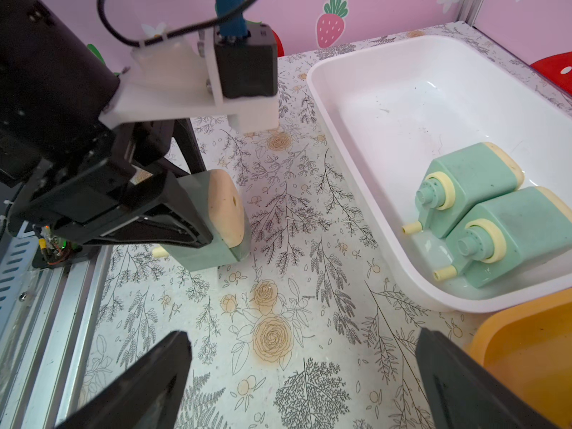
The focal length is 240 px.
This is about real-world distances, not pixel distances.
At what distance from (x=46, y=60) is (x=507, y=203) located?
1.008ft

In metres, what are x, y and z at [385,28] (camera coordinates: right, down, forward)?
(0.234, -0.405, 0.539)

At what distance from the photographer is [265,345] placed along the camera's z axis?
0.23m

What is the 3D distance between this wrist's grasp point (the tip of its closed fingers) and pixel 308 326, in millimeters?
152

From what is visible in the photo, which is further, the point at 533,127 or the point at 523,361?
the point at 533,127

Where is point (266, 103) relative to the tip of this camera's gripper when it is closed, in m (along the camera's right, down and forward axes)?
(-0.018, -0.111, 0.047)

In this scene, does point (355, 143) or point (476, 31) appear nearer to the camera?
point (355, 143)

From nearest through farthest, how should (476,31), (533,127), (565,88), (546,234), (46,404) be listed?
(546,234), (46,404), (533,127), (565,88), (476,31)

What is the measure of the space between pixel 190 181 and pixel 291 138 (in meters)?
0.21

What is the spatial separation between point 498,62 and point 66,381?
0.76 metres

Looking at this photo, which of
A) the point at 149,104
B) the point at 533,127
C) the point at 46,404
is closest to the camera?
the point at 149,104

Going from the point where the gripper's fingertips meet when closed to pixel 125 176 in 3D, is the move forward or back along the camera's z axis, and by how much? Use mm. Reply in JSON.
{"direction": "forward", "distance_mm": 30}

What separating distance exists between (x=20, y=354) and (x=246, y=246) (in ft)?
0.81

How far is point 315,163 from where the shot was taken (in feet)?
1.14

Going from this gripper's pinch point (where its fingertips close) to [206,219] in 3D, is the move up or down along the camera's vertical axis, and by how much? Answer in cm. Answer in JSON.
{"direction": "up", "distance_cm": 4.6}

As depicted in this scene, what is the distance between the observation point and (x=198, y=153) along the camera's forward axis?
0.22m

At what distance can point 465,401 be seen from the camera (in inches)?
2.60

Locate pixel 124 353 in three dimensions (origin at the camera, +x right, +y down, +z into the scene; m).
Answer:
(-0.157, 0.126, 0.249)

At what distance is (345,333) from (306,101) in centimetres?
35.2

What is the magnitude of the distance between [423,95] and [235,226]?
1.249 feet

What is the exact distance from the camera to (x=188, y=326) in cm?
25.3

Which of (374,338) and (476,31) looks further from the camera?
(476,31)

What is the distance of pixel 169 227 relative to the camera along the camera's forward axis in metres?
0.19

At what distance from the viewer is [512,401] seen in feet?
0.19

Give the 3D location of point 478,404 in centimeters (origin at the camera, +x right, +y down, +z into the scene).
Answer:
(5.1, 4.7, 6.1)

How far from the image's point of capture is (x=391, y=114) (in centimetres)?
37.8

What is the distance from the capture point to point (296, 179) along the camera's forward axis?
0.34 m
